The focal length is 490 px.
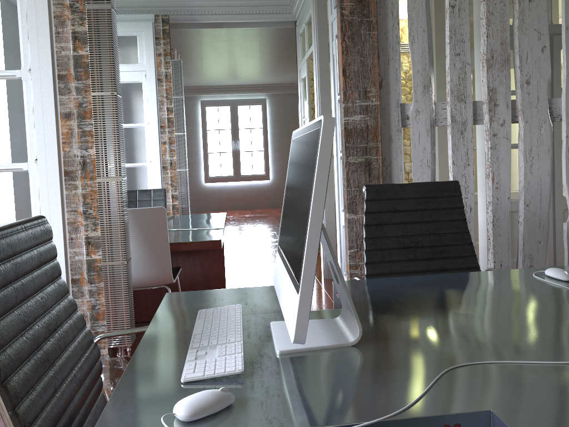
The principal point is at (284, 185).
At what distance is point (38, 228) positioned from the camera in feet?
4.04

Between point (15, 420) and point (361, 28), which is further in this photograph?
point (361, 28)

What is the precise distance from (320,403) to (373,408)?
0.09 metres

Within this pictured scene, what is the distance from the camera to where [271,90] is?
470 inches

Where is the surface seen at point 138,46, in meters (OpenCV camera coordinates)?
(-1.59, -1.51, 5.34)

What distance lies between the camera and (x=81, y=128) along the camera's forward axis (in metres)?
2.30

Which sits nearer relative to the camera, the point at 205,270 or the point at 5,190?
the point at 5,190

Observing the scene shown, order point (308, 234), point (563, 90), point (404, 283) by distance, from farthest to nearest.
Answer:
point (563, 90) > point (404, 283) > point (308, 234)

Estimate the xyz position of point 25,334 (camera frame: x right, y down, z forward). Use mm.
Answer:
(-547, 314, 1041)

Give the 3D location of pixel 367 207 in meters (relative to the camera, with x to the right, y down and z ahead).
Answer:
(0.35, 0.09, 2.05)

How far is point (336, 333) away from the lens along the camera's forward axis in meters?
1.12

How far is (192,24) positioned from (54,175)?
13.5ft

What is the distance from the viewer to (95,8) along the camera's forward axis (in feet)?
7.40

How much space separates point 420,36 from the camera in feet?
7.83

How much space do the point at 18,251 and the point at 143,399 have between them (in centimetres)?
47

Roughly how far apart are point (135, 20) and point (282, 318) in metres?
4.84

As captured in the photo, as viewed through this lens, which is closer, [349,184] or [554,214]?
[349,184]

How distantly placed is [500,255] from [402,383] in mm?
1828

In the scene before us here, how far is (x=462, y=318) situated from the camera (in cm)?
121

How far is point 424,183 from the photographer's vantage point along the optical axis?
2.09 m

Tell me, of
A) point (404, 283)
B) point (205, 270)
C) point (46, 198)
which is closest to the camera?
point (404, 283)

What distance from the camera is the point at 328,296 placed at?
4.09 m

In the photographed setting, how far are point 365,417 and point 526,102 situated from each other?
2.15 metres
